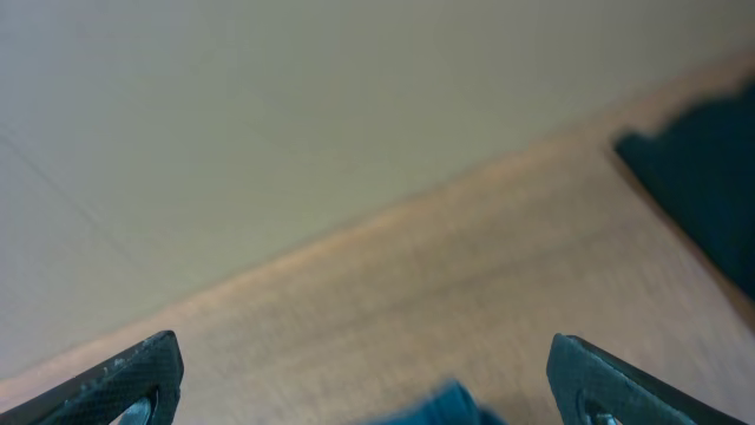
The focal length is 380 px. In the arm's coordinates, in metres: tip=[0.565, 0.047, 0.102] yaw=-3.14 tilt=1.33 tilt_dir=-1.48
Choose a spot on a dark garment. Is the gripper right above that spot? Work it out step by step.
Dark garment: pixel (693, 163)
Spot straight below the gripper: below the image
Error right in the image ≈ 0.168 m
Error up in the image ≈ 0.147 m
Image right, in the arm's axes = (cos(yaw), sin(yaw)) = (cos(-3.14), sin(-3.14)) = (-1.000, -0.002)
Image up, in the arm's axes = (-sin(yaw), cos(yaw)) = (0.002, -1.000)
Move = error right · image right + error up · image up = 0.168 · (-1.000, -0.002) + 0.147 · (0.002, -1.000) = (-0.168, -0.147) m
Goal = tip + move = (0.565, 0.047) + (-0.168, -0.147) = (0.397, -0.100) m
Distance to move = √((-0.168)² + (-0.147)²) = 0.223 m
Lined up (within 0.02 m)? 0.223 ≥ 0.02, so no
